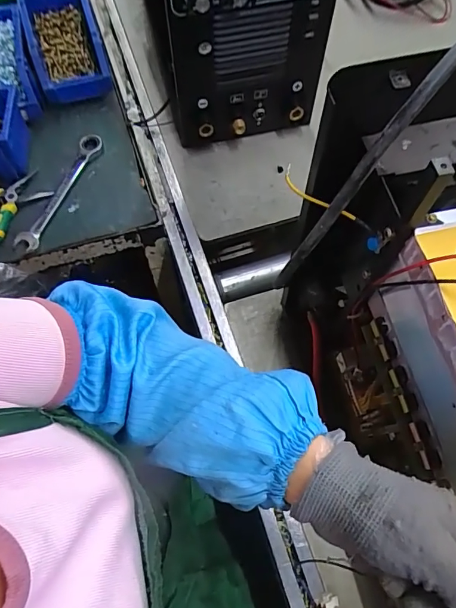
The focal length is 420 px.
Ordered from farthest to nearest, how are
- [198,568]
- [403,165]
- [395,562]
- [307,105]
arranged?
[307,105], [198,568], [403,165], [395,562]

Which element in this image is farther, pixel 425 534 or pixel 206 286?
pixel 206 286

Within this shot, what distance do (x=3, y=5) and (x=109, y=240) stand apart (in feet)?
1.315

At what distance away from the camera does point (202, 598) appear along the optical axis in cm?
47.1

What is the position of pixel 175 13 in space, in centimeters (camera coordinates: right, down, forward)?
(-5.9, -31.9, 51.9)

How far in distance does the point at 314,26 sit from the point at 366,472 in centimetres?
55.5

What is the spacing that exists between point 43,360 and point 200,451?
0.115 m

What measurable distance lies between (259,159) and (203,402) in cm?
50.9

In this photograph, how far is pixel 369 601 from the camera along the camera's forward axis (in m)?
0.395

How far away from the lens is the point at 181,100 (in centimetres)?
63.2

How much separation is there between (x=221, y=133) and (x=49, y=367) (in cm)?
51.2

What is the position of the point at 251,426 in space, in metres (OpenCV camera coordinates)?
(0.014, 0.077, 0.252)

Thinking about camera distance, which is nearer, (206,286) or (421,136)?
(421,136)

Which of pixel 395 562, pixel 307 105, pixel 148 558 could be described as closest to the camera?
pixel 395 562

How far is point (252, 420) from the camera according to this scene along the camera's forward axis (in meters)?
0.253

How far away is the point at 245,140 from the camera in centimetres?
69.7

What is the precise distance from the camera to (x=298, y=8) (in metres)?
0.553

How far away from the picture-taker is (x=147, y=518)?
0.268 m

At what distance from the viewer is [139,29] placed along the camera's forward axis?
0.835m

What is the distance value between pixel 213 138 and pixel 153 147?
9.6 centimetres

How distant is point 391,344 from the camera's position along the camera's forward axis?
356mm

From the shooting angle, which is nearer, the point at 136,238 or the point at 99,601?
the point at 99,601

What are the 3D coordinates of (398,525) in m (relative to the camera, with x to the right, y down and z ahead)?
(0.087, 0.115, 0.201)
